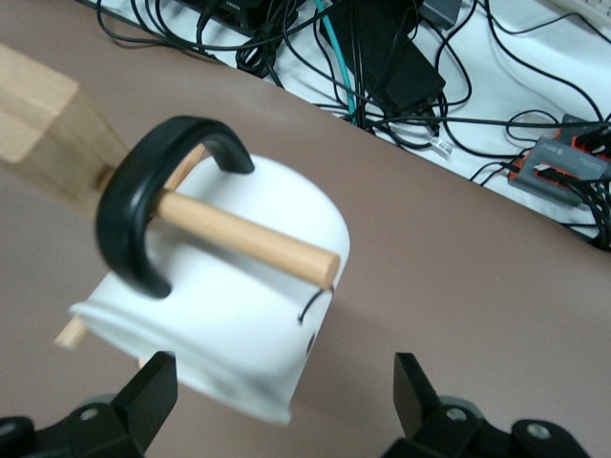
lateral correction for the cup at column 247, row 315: 11 mm to the left
